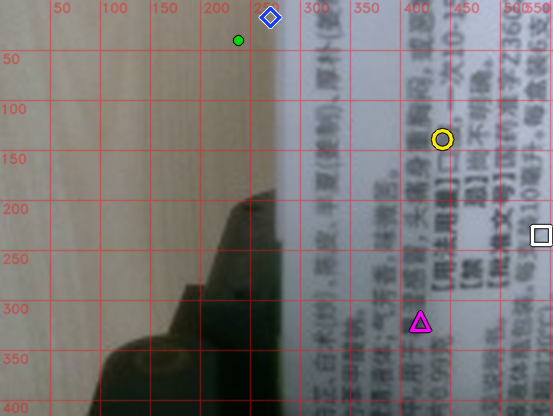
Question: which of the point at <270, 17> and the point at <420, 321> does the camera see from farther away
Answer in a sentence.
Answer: In terms of distance to the camera, between the point at <270, 17> and the point at <420, 321> the larger belongs to the point at <270, 17>.

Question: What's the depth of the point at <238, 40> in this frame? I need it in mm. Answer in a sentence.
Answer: The camera is separated from the point at <238, 40> by 191mm.

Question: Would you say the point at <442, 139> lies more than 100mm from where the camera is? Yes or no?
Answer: no

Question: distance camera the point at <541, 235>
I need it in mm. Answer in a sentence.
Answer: The distance from the camera to the point at <541, 235> is 63mm.

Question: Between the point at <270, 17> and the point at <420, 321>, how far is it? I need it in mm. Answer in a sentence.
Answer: Going straight from the point at <420, 321> to the point at <270, 17> covers 142mm.

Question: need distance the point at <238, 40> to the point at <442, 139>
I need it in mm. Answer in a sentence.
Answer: The distance separating the point at <238, 40> and the point at <442, 139> is roughly 140mm.

